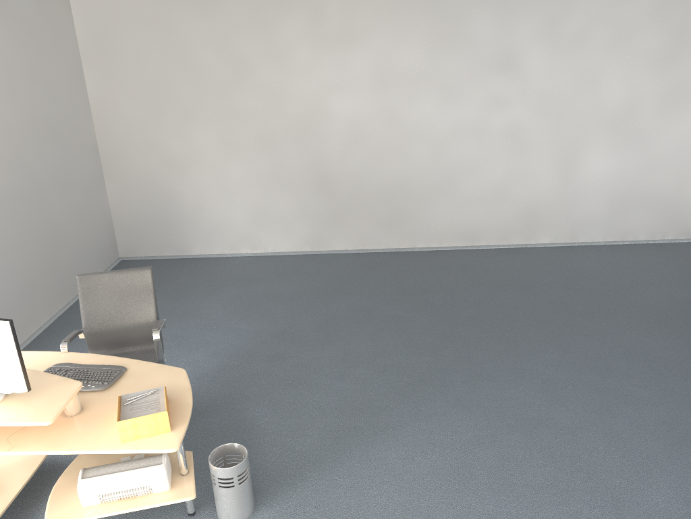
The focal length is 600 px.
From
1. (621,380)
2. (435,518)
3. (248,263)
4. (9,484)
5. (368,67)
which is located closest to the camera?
(435,518)

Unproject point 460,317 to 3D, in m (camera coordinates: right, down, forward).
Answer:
(1.04, 0.52, 5.43)

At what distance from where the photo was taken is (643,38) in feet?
20.4

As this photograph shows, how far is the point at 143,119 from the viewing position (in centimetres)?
675

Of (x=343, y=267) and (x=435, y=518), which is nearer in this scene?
(x=435, y=518)

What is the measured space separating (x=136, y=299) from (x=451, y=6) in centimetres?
440

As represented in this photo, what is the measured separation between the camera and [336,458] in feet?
12.1

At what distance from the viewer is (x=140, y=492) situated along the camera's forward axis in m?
3.06

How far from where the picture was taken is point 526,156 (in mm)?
6712

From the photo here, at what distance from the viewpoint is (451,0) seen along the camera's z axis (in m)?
6.18

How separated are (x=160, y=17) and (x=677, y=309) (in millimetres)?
5873

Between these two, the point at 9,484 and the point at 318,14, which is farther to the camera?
the point at 318,14

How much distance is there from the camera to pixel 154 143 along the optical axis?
6.84m

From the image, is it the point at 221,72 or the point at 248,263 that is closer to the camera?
the point at 221,72

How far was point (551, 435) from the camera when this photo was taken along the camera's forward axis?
3804 mm

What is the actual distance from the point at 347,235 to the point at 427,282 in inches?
52.6

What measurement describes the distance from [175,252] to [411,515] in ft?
16.3

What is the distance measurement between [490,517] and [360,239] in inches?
170

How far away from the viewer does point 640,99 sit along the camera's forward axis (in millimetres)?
6446

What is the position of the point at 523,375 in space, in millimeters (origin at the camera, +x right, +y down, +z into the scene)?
(1330, 866, 4477)

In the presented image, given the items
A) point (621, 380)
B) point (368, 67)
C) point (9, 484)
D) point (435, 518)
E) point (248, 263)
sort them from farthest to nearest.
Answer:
point (248, 263) > point (368, 67) > point (621, 380) > point (9, 484) > point (435, 518)

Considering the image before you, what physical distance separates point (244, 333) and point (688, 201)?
520 cm

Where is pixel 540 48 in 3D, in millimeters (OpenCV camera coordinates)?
(2059, -2222, 6306)
